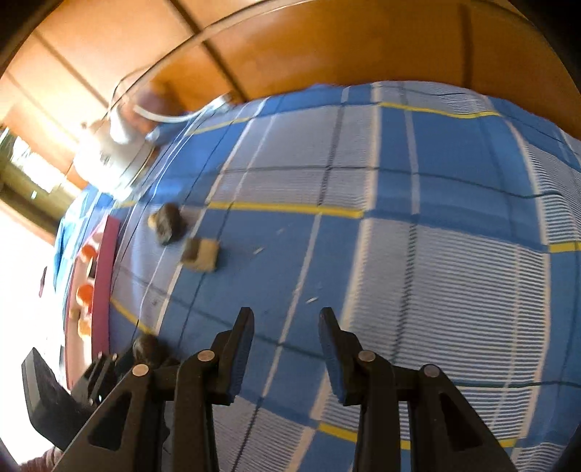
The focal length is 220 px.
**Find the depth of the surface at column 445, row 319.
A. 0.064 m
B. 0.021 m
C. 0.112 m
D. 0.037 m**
C. 0.112 m

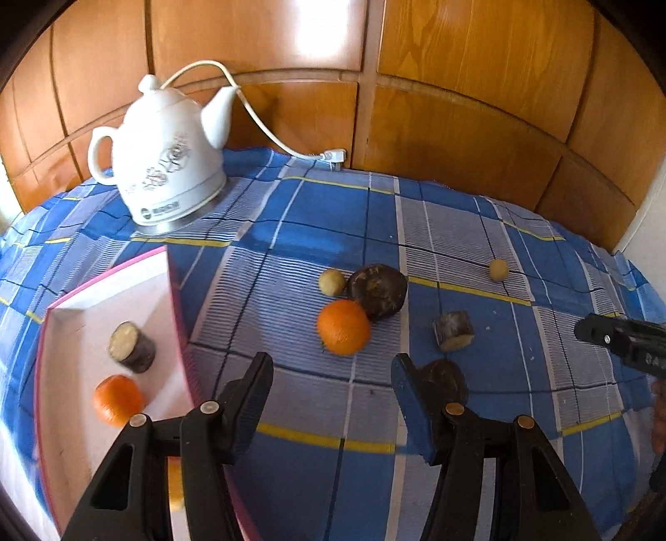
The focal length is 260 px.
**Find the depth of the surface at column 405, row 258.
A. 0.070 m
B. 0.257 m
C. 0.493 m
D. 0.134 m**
B. 0.257 m

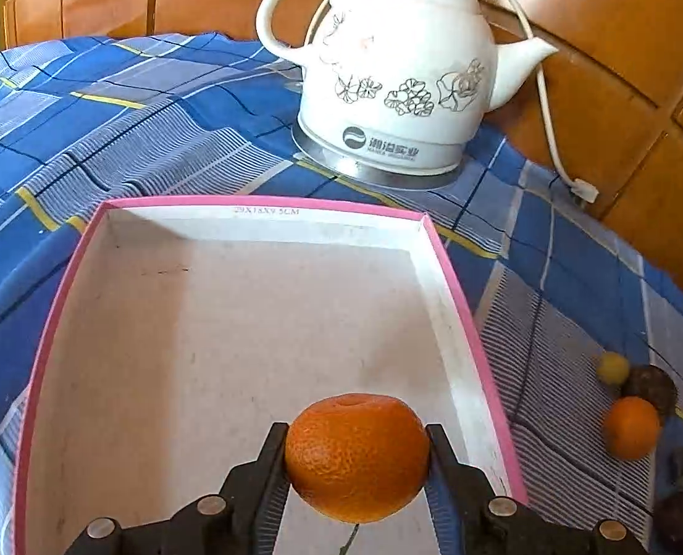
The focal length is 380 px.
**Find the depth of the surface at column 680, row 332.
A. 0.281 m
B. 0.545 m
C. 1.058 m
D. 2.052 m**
A. 0.281 m

